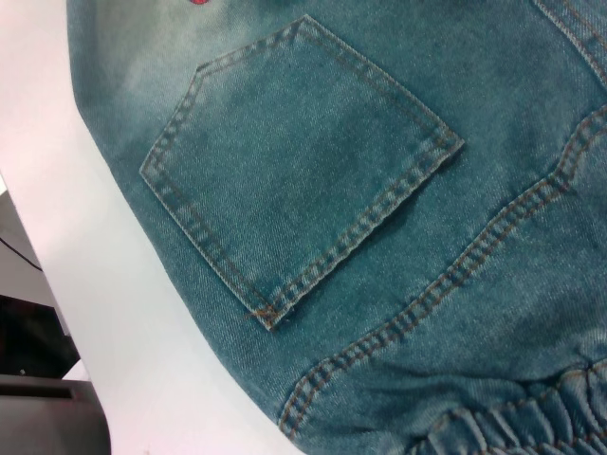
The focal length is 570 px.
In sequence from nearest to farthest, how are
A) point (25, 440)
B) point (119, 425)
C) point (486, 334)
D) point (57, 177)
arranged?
point (486, 334)
point (119, 425)
point (57, 177)
point (25, 440)

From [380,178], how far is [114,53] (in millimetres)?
187

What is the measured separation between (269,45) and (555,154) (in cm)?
14.9

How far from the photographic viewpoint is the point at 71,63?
34.6 cm

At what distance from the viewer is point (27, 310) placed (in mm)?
1087

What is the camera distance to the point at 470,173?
238 mm

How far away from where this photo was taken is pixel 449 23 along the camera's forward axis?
0.26m

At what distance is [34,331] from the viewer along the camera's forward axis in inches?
42.16

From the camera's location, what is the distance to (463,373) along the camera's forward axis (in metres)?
0.22

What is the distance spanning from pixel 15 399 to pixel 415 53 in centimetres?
53.9

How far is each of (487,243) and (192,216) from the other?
0.14m

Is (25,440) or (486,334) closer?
(486,334)

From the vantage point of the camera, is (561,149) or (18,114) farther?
(18,114)

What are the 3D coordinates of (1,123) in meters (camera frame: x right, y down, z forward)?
(-0.193, -0.066, 0.362)

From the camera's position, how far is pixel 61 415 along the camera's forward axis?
2.034 feet

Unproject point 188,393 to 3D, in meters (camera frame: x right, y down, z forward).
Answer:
(-0.055, 0.075, 0.263)

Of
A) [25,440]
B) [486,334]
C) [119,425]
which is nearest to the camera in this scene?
[486,334]

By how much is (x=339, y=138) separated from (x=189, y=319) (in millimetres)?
111

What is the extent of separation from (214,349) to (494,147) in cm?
14.9

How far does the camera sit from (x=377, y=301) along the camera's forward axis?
23.7 centimetres

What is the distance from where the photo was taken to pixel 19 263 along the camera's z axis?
2.222ft

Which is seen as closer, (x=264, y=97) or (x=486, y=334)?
(x=486, y=334)

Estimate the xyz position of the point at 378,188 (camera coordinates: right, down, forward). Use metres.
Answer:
(0.030, -0.018, 0.252)
